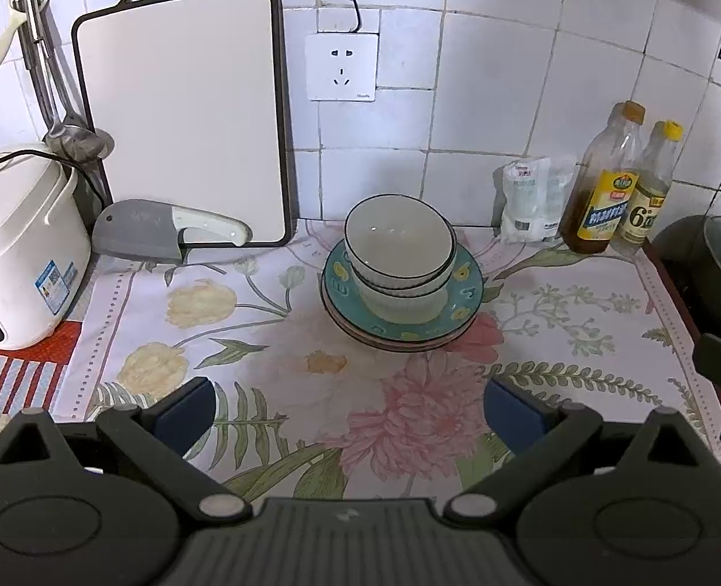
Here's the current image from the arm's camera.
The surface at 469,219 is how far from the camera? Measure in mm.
659 millimetres.
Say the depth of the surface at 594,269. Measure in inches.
24.0 inches.
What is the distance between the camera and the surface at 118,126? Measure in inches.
18.4 inches.
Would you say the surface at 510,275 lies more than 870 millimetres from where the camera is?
Nope.
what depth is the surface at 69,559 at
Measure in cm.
4.1 centimetres.
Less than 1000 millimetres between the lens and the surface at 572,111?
Yep.
